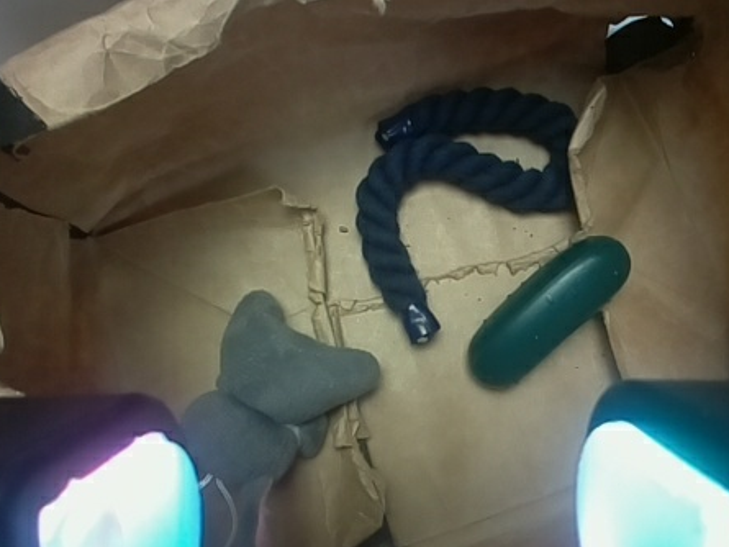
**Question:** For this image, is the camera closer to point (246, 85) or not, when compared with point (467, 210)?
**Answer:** yes

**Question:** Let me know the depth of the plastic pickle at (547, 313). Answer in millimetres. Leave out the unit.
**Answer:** 193

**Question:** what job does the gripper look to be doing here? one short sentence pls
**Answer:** It seems to be picking items out of a cardboard box or paper bag.

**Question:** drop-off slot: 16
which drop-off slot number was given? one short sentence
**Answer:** The drop-off slot given is 16.

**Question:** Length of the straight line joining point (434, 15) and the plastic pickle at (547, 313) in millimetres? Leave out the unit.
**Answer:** 111

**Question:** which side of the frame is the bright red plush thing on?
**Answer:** Left, but it's grey, not red.

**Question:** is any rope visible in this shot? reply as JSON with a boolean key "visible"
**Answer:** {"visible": true}

